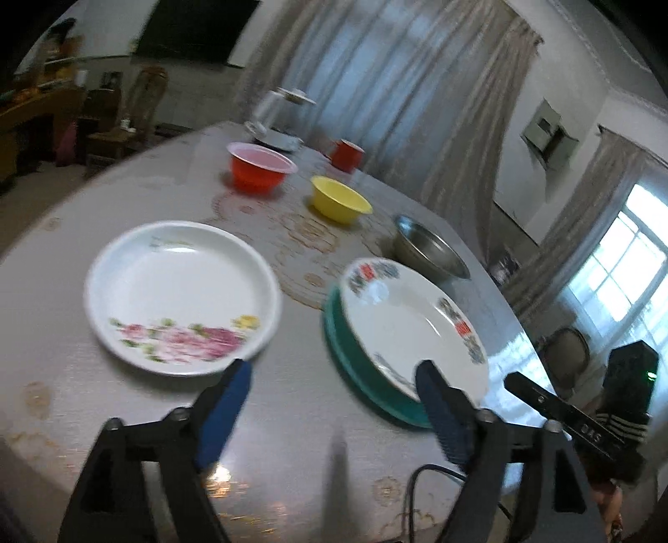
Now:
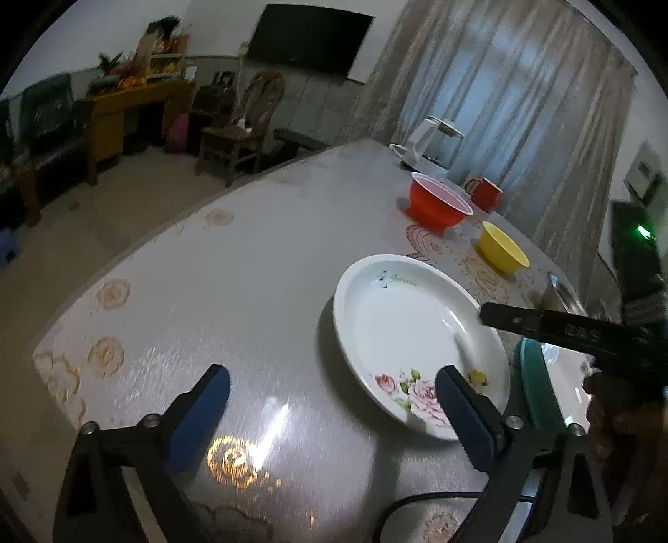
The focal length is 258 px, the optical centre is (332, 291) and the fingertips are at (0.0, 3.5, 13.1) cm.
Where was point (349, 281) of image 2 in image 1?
[111, 251]
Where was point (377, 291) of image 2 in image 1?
[147, 255]
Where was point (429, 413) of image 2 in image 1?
[173, 356]
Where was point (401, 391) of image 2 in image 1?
[147, 337]
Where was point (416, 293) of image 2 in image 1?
[191, 252]
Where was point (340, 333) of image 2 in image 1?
[90, 299]
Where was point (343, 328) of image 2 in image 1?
[95, 293]
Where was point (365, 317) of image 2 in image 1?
[130, 279]
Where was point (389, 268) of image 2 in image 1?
[159, 234]
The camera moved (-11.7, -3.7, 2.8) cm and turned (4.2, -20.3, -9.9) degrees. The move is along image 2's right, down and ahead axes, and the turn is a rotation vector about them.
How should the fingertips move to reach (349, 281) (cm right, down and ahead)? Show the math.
Same point in image 1: (111, 251)
Lens distortion: too large to triangulate
Estimated depth ≈ 17.0 cm
Right of the camera = (x - centre x) · depth / focal length = (349 - 332) · 17.0 / 258 = 1.1 cm
Down from the camera = (y - centre y) · depth / focal length = (281 - 291) · 17.0 / 258 = -0.7 cm
From the fingertips = (right, down, depth) - fingertips = (1.1, -0.7, 17.0) - (0.0, 3.5, 13.1) = (1.1, -4.2, 3.9) cm
Would closing now pinch that exact spot? no
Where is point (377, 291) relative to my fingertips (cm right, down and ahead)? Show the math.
Same point in image 1: (147, 255)
Lens distortion: too large to triangulate
Estimated depth ≈ 19.9 cm
Right of the camera = (x - centre x) · depth / focal length = (377 - 332) · 19.9 / 258 = 3.5 cm
Down from the camera = (y - centre y) · depth / focal length = (291 - 291) · 19.9 / 258 = 0.0 cm
From the fingertips = (right, down, depth) - fingertips = (3.5, 0.0, 19.9) - (0.0, 3.5, 13.1) = (3.5, -3.5, 6.8) cm
Would closing now pinch that exact spot? no
